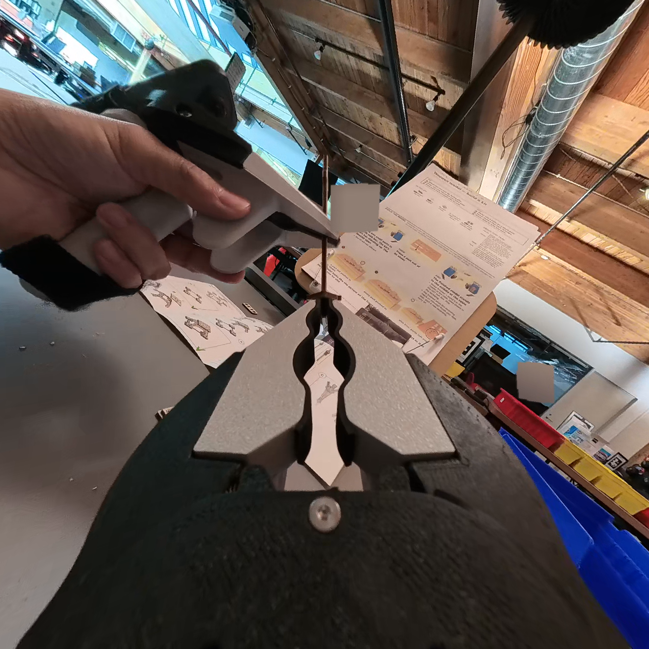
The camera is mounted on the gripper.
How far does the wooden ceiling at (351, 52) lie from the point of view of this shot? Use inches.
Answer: Roughly 160.4 inches.
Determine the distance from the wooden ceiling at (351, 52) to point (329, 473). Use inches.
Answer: Roughly 224.2 inches.
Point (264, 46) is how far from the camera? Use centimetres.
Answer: Roughly 472.1 centimetres.
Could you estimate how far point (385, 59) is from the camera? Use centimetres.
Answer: Roughly 375.8 centimetres.
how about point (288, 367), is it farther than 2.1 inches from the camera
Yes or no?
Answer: Yes.
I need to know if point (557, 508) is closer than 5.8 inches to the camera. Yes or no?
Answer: No.
